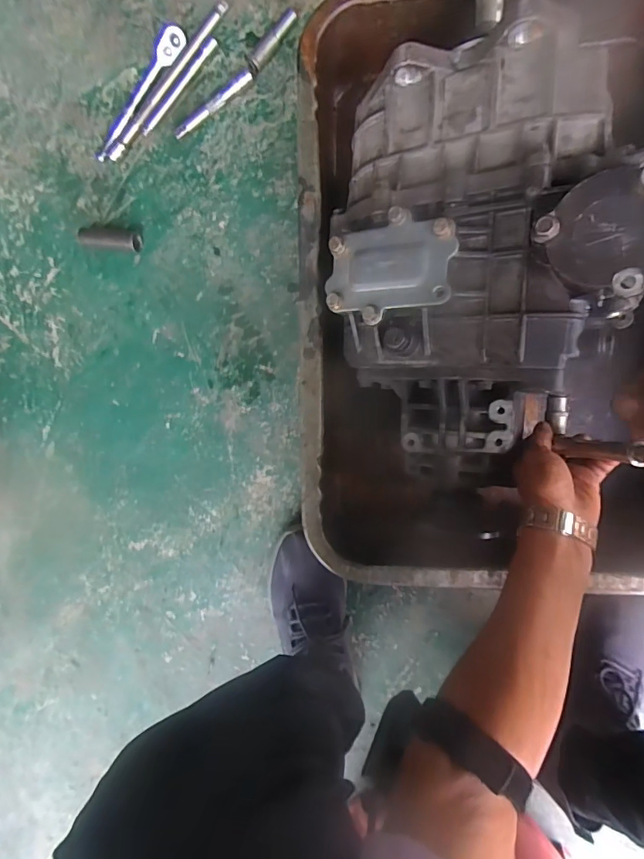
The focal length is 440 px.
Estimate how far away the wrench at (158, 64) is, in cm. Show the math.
Opposite edges: (181, 28), (96, 156)
Real size across the view ≈ 20.8 cm
Apparent size = sqrt((181 - 96)^2 + (156 - 28)^2) = 154 px
Distance from the camera = focal length * real size / apparent size = 440 * 20.8 / 154 = 59.4 cm
